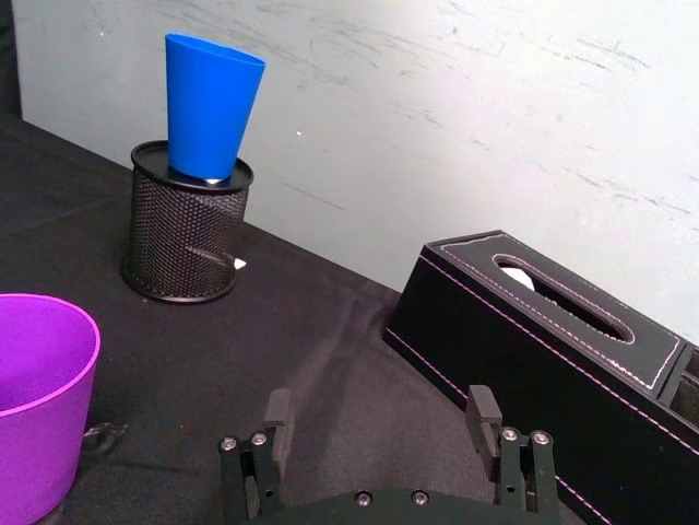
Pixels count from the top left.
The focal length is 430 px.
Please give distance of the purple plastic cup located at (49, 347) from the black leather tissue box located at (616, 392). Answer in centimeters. Looks like 29.4 centimeters.
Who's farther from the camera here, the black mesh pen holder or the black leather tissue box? The black mesh pen holder sits farther back.
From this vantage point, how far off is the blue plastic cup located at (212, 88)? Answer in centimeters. Depth: 26.0 centimeters.
